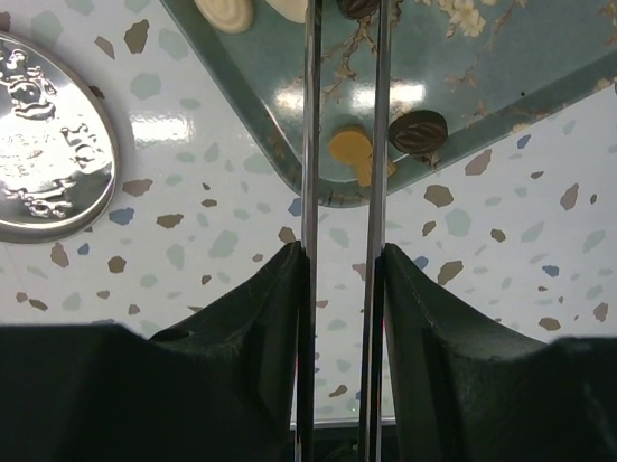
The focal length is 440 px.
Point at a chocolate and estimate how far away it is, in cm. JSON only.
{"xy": [418, 132], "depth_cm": 26.3}
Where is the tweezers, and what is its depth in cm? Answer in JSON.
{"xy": [377, 198], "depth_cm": 14.8}
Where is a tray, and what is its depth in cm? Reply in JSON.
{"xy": [567, 22], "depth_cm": 25.1}
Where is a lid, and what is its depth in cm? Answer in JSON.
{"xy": [47, 142], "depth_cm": 27.1}
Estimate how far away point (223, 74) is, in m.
0.247
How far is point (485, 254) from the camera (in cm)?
32.9
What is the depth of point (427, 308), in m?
0.089
